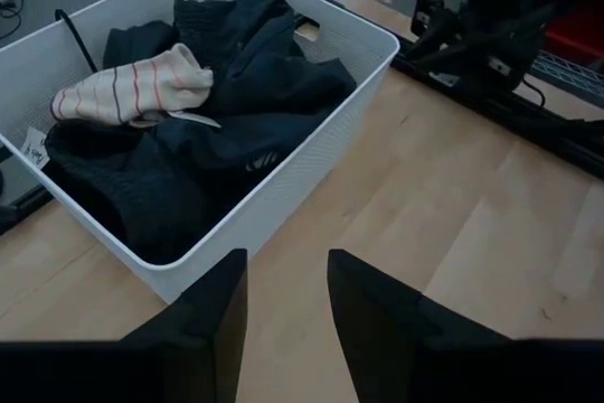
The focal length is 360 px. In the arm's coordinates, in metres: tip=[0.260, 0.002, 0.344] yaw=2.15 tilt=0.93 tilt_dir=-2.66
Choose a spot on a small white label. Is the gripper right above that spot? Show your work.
Small white label: pixel (34, 150)
Where the gripper would land: (228, 394)
Gap right in the picture ~ -0.220 m
Gap up in the picture ~ 0.211 m
Picture right, in the arm's axes = (cos(yaw), sin(yaw)) = (cos(2.15), sin(2.15)) = (-0.547, 0.837)
Picture up, in the arm's axes = (-sin(yaw), cos(yaw)) = (-0.837, -0.547)
Move = gap right * picture right + gap up * picture up = -0.220 * (-0.547, 0.837) + 0.211 * (-0.837, -0.547) = (-0.056, -0.300) m
Target = tip + move = (0.260, 0.002) + (-0.056, -0.300) = (0.204, -0.298) m
Distance to move = sqrt((-0.056)**2 + (-0.300)**2) = 0.305 m
Lined up (within 0.02 m)? 0.305 >= 0.02, so no
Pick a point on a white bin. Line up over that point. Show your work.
White bin: pixel (6, 85)
Where the gripper would land: (228, 394)
Gap right in the picture ~ -0.247 m
Gap up in the picture ~ 0.257 m
Picture right, in the arm's axes = (cos(yaw), sin(yaw)) = (cos(2.15), sin(2.15)) = (-0.547, 0.837)
Picture up, in the arm's axes = (-sin(yaw), cos(yaw)) = (-0.837, -0.547)
Move = gap right * picture right + gap up * picture up = -0.247 * (-0.547, 0.837) + 0.257 * (-0.837, -0.547) = (-0.080, -0.347) m
Target = tip + move = (0.260, 0.002) + (-0.080, -0.347) = (0.180, -0.345) m
Distance to move = sqrt((-0.080)**2 + (-0.347)**2) = 0.356 m
Lined up already (within 0.02 m)? 0.356 >= 0.02, so no
